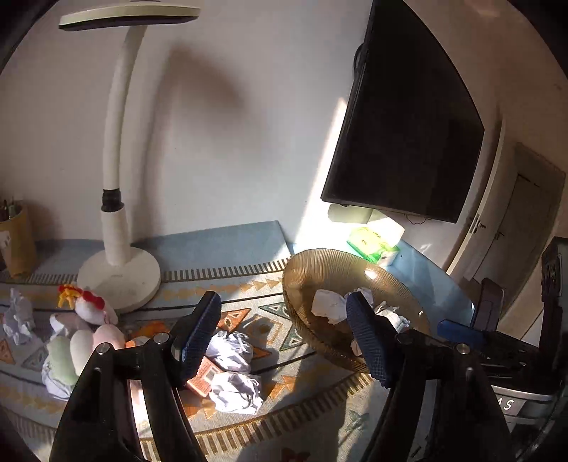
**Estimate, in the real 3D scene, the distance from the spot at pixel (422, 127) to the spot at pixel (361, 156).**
22.8 centimeters

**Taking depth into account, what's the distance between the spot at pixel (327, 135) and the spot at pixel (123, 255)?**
46.7 centimeters

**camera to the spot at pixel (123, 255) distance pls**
29.3 centimeters

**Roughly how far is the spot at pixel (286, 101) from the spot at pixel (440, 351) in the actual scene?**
42.8 centimeters

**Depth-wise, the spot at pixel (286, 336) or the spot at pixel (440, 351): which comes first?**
The spot at pixel (440, 351)

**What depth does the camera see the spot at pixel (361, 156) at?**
37.1 centimeters

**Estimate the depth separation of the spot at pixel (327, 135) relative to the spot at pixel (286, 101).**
7.9 centimeters

